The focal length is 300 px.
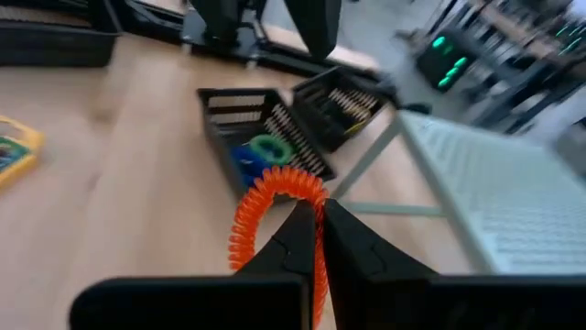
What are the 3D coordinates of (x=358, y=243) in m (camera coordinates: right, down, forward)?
(0.016, 0.019, 0.071)

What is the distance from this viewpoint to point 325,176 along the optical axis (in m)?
0.335

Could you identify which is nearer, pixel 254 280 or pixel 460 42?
pixel 254 280

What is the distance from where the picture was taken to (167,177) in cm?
31.0

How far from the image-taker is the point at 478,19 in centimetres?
315.4

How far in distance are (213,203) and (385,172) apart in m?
0.275

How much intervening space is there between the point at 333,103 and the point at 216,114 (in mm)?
215

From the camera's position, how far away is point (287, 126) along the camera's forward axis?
0.383 meters

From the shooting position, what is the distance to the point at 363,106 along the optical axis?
0.517 metres

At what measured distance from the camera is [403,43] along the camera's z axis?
3.892 m

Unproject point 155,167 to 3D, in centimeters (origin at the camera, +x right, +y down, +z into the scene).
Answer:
(-14.3, 0.5, 31.1)

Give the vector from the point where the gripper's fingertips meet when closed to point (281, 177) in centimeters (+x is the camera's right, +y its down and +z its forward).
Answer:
(-1.4, -1.3, 0.1)

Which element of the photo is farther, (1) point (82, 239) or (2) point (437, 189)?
(1) point (82, 239)

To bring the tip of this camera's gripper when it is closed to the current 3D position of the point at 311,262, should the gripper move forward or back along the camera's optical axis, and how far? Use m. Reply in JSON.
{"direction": "back", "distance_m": 0.045}

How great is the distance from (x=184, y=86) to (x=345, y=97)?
270 mm

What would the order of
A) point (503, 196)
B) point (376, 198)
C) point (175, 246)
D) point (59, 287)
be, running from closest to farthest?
point (59, 287)
point (503, 196)
point (175, 246)
point (376, 198)

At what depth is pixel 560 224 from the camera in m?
0.244

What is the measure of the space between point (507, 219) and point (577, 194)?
0.153m

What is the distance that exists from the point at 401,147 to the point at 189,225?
0.392m

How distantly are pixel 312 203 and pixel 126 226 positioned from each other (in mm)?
225

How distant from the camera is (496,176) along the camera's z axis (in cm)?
25.6

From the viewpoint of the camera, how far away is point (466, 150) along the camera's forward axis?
0.267m

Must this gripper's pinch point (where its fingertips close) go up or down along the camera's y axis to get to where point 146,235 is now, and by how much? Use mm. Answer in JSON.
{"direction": "down", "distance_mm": 46}

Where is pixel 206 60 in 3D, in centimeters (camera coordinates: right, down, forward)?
(-13.7, -16.3, 47.7)

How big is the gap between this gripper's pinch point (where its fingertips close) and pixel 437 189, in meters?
0.146

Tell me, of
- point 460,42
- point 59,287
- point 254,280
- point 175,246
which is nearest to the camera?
point 254,280
